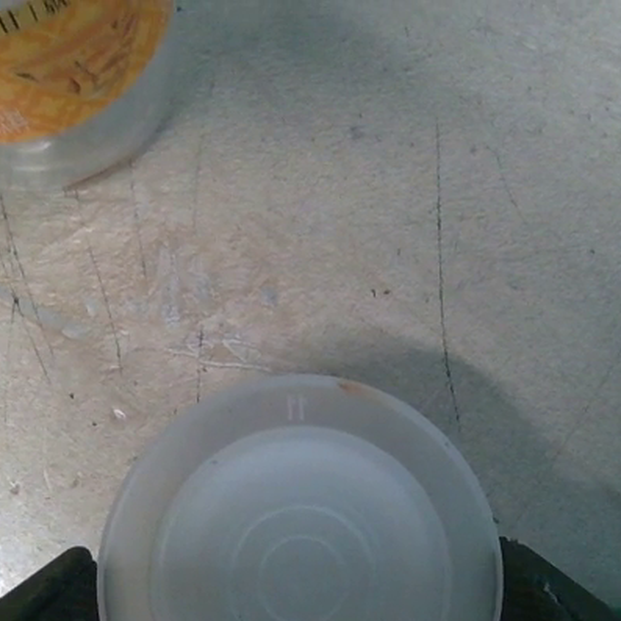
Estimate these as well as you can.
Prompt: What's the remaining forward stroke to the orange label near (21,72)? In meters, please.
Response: about 0.025 meters

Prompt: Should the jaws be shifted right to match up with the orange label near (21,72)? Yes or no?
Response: no

